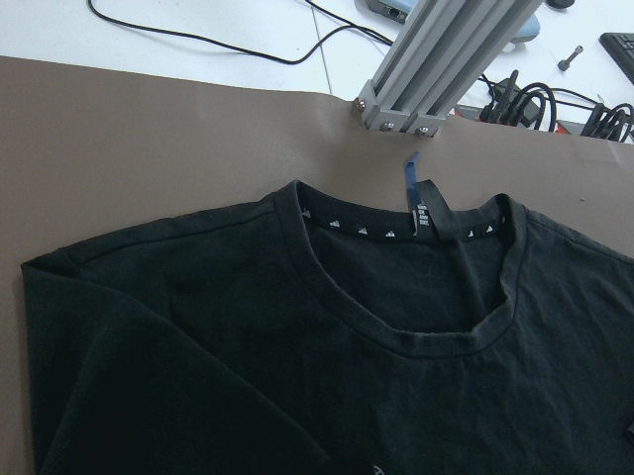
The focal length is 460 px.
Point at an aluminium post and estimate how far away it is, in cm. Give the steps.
Position in the image: (436, 69)
Endpoints: (405, 24), (474, 80)
Size in the image = √((474 - 405)² + (80 - 24)²) = 89 px
True size ≈ 6.5 cm
Depth = focal length · true size / size in the image = 460 · 6.5 / 89 = 33.6 cm
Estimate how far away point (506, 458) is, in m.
0.274
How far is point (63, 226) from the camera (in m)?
0.253
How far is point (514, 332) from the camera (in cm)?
31.6
